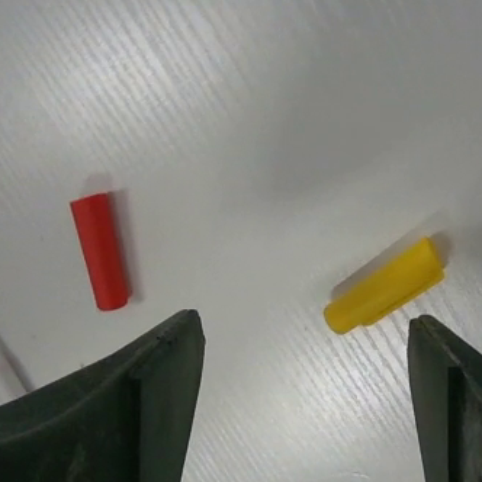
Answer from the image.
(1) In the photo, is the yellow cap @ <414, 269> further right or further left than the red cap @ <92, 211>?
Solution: right
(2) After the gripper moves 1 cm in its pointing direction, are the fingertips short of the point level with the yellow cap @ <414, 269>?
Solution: yes
